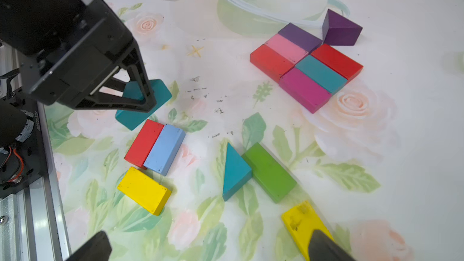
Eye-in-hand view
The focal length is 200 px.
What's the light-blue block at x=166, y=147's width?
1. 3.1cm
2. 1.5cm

1

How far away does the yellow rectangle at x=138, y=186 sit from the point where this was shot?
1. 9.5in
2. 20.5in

1

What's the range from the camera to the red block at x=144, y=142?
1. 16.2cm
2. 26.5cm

2

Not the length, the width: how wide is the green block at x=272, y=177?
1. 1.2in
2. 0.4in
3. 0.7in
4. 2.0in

1

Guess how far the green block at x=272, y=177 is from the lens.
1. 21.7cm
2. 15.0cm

1

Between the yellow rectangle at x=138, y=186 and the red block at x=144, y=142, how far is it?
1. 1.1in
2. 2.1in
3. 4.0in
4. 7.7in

2

